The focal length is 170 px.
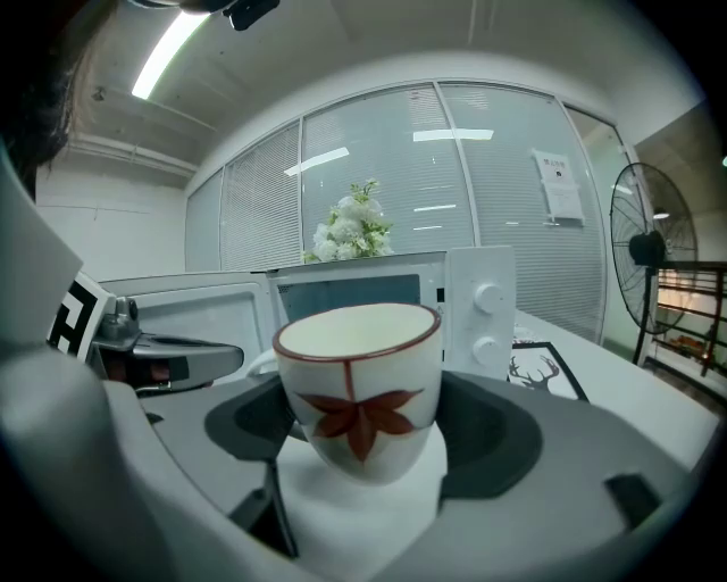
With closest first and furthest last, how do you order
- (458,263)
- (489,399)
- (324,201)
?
(489,399) < (458,263) < (324,201)

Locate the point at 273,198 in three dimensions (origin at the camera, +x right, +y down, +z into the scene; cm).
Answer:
(-71.4, -72.1, 118.1)

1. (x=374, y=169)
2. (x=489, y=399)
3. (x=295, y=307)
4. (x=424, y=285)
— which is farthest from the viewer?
(x=374, y=169)

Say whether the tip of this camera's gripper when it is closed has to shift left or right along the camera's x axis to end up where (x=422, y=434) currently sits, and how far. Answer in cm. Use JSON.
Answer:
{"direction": "right", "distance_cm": 3.4}

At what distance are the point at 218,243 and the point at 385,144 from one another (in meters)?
1.784

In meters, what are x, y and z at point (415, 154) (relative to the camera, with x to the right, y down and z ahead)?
(0.312, -0.811, 0.851)

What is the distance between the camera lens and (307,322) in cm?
8.8

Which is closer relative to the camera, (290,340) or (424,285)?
(290,340)

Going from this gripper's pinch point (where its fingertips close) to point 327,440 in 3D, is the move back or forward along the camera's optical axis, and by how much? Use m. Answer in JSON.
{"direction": "back", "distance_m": 0.049}

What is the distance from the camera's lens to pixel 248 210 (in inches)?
50.23

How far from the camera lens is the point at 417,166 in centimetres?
85.8

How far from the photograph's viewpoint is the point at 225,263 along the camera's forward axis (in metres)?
1.420

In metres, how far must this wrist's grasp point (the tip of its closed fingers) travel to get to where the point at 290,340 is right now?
0.056

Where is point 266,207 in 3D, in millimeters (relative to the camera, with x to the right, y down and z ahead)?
(-783, -661, 1208)

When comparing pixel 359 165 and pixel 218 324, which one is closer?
pixel 218 324

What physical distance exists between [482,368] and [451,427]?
0.695ft

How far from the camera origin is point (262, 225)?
1.229 metres

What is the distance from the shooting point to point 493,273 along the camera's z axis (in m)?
0.201

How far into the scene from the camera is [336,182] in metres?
1.012

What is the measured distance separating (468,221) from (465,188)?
0.195 meters

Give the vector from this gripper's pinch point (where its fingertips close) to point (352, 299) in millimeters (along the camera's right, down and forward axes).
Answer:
(-28, -18, 460)

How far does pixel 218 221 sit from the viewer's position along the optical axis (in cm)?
142.1

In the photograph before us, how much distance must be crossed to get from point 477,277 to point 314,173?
1270 mm

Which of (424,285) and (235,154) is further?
(235,154)

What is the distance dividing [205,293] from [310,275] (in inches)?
7.02

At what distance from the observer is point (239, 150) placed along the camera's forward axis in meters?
1.263

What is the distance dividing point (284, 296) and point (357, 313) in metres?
0.311
